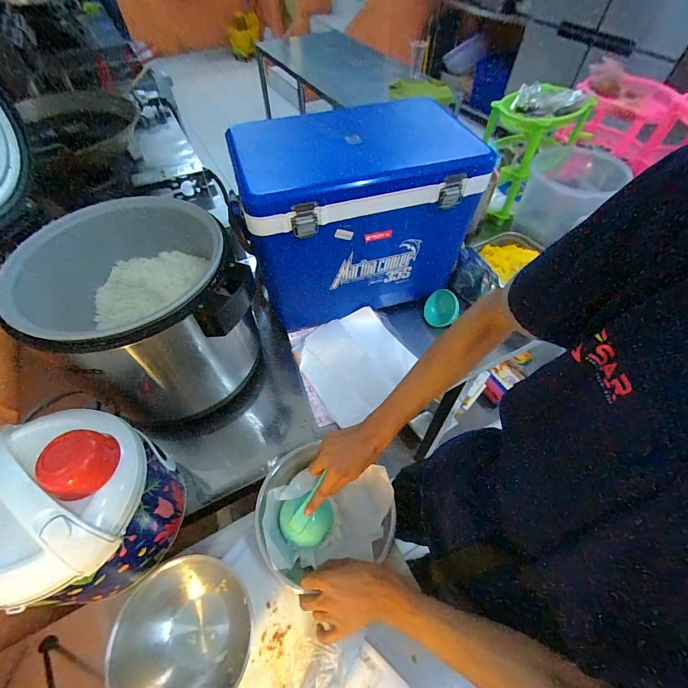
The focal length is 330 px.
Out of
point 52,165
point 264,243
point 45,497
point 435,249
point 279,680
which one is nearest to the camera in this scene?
point 45,497

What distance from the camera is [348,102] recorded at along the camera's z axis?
86.57 inches

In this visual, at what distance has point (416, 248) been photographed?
30.11 inches

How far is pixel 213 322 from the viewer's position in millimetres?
568

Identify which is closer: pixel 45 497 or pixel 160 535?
pixel 45 497

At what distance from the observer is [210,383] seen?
796 millimetres

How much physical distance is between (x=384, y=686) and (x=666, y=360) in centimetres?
58.8

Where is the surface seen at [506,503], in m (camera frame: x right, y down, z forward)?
(0.220, 0.215, 0.446)

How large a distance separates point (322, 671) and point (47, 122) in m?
1.474

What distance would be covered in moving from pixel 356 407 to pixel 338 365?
12.6 cm

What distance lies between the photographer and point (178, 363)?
0.745 m

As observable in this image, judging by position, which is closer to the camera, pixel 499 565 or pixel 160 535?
pixel 499 565

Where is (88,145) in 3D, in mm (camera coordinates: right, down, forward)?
(-811, -632, 1063)

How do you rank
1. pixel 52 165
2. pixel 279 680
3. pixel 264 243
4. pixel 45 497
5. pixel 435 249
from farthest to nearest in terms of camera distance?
pixel 52 165 > pixel 435 249 > pixel 264 243 > pixel 279 680 > pixel 45 497

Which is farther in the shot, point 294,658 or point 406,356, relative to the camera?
point 406,356

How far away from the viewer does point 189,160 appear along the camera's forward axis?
1.355m

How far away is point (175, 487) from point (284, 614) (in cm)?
28.5

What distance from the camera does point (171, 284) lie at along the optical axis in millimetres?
776

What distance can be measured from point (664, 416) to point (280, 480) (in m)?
0.563

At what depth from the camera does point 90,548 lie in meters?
0.408

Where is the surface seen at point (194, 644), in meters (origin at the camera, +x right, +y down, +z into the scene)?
(-0.233, 0.467, 0.502)

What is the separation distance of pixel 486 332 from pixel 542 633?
353 millimetres

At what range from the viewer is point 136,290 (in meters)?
0.766
